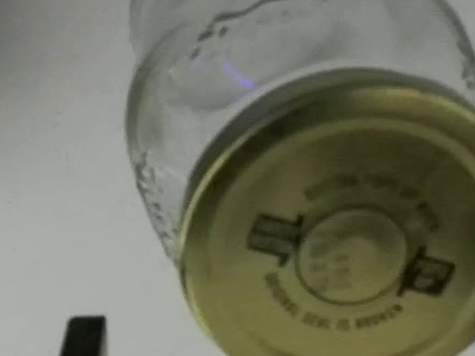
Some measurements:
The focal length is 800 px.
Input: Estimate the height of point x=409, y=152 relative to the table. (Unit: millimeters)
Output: Roughly 174 mm
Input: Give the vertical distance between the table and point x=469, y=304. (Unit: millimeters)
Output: Roughly 175 mm
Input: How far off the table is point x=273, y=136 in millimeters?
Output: Roughly 173 mm
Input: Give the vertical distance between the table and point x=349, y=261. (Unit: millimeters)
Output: Roughly 174 mm
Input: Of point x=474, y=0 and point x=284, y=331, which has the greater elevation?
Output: Point x=284, y=331
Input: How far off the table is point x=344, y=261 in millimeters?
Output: Roughly 174 mm
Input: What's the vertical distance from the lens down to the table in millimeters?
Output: Roughly 295 mm
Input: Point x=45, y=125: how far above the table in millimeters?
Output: Roughly 0 mm
